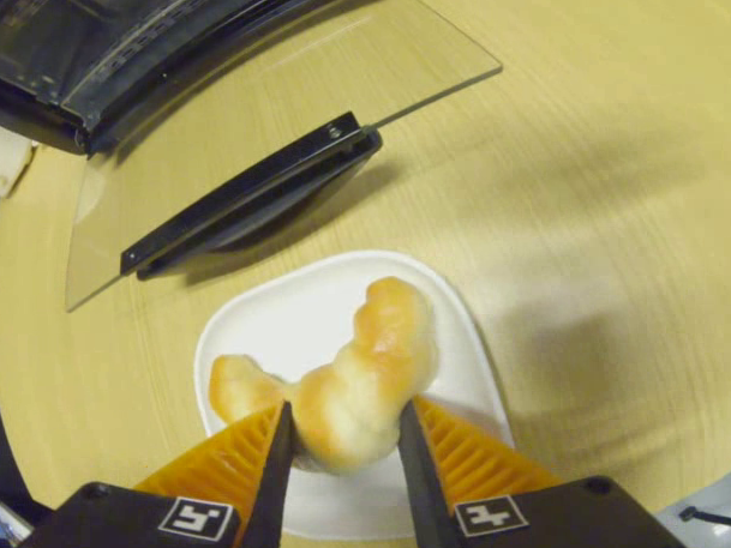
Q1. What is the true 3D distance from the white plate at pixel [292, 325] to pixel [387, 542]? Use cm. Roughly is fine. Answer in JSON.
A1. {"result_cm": 13}

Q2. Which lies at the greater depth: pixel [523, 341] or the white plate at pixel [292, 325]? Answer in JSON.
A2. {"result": "white plate at pixel [292, 325]"}

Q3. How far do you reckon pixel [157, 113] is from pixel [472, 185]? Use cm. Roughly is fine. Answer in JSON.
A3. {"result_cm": 25}

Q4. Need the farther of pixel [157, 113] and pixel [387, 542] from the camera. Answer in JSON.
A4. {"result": "pixel [157, 113]"}

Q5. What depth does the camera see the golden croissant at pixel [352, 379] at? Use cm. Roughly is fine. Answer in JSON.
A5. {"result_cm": 13}

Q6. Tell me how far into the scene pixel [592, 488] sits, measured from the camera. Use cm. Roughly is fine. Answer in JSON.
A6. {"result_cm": 7}

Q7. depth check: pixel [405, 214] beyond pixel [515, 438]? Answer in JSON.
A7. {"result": true}

